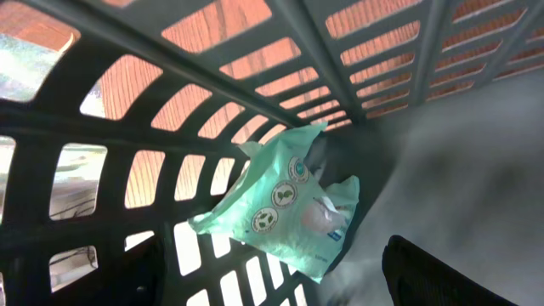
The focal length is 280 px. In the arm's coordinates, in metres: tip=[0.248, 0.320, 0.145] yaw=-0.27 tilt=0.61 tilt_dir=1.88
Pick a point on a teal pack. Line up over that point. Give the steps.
Teal pack: at (276, 212)
Spot straight below the gripper: (305, 224)
Offset right in the image: about -0.010 m
Offset up in the image: about 0.008 m
Image right, in the arm's axes = (cos(yaw), sin(yaw)) = (cos(-0.27), sin(-0.27)) = (0.964, -0.267)
Image up, in the arm's axes = (-sin(yaw), cos(yaw)) = (0.267, 0.964)
Move = offset right * image right + offset up * image up = -0.010 * (0.964, -0.267) + 0.008 * (0.267, 0.964) = (-0.008, 0.010) m
Goal = tip + move = (0.248, 0.320) + (-0.008, 0.010) = (0.240, 0.330) m
Length of the move = sqrt((-0.008)^2 + 0.010^2) = 0.013 m
Already lined up (within 0.02 m)? 0.013 < 0.02, so yes
